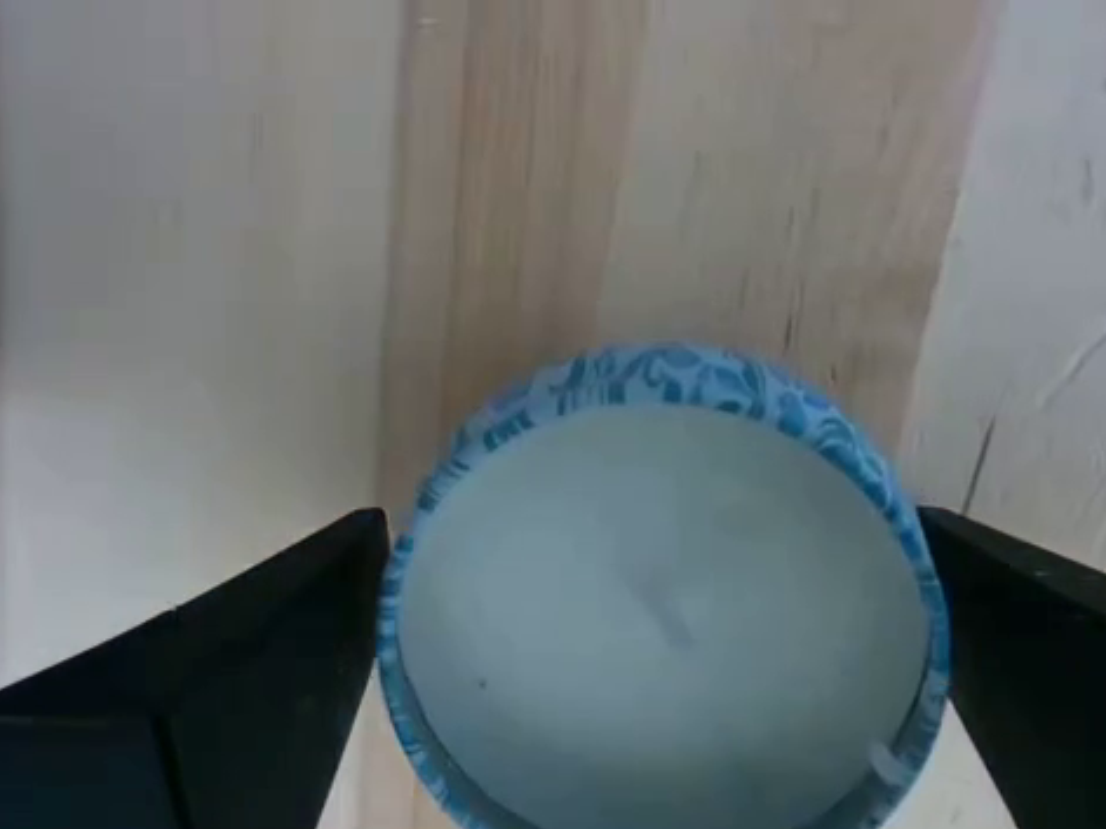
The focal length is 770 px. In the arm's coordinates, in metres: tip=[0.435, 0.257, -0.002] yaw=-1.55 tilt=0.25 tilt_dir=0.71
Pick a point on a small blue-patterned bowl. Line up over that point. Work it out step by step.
Small blue-patterned bowl: at (656, 590)
Spot straight below the gripper: (666, 548)
Offset right in the image ≈ 0.000 m
Offset up in the image ≈ 0.001 m
Image right, in the arm's axes = (cos(yaw), sin(yaw)) = (cos(-1.55), sin(-1.55)) = (0.021, -1.000)
Image up, in the arm's axes = (-sin(yaw), cos(yaw)) = (1.000, 0.021)
Move = offset right × image right + offset up × image up = 0.000 × (0.021, -1.000) + 0.001 × (1.000, 0.021) = (0.001, 0.000) m
Target = tip + move = (0.435, 0.257) + (0.001, 0.000) = (0.436, 0.257) m
Length of the move = √(0.001² + 0.000²) = 0.001 m
Lined up to begin with (within 0.02 m)? 0.001 < 0.02, so yes
